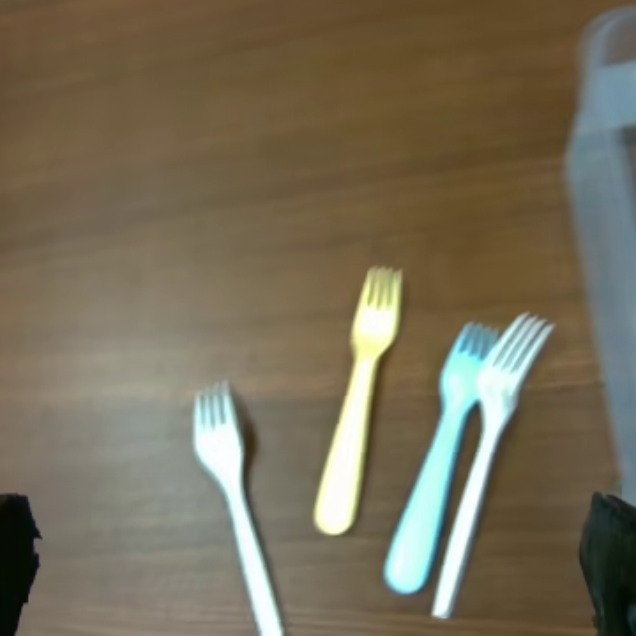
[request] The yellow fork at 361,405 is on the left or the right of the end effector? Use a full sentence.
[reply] Relative to the end effector, the yellow fork at 361,405 falls on the right.
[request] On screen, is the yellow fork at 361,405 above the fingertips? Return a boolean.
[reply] True.
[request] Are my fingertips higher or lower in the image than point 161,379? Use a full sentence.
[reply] The fingertips are lower in the image.
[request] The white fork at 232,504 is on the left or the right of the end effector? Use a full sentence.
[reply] Relative to the end effector, the white fork at 232,504 falls on the left.
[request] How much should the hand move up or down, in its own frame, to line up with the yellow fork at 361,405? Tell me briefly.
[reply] You'd move 12.4cm down.
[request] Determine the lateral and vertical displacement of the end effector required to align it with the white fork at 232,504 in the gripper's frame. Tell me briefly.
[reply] Go 4.7cm left and 17.6cm down.
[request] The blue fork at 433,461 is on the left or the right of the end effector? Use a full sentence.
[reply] Relative to the end effector, the blue fork at 433,461 falls on the right.
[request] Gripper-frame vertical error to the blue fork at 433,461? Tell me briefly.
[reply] Go 14.5cm down.
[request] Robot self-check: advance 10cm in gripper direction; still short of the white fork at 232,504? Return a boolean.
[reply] True
